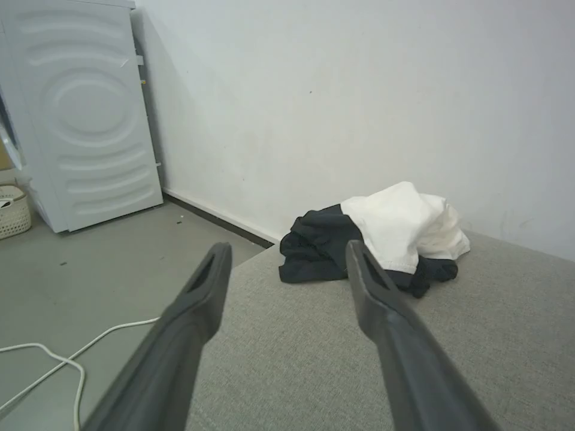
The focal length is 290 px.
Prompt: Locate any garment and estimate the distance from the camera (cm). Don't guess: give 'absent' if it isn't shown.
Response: x=392, y=230, 32.3 centimeters

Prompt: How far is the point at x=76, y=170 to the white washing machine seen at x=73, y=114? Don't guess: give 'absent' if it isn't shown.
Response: Approximately 21.8 centimeters.

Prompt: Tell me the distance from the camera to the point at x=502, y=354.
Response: Approximately 26.3 centimeters.

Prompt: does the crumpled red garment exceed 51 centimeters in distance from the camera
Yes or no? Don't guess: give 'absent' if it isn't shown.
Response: absent

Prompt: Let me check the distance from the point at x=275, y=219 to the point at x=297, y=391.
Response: Approximately 85.6 centimeters.

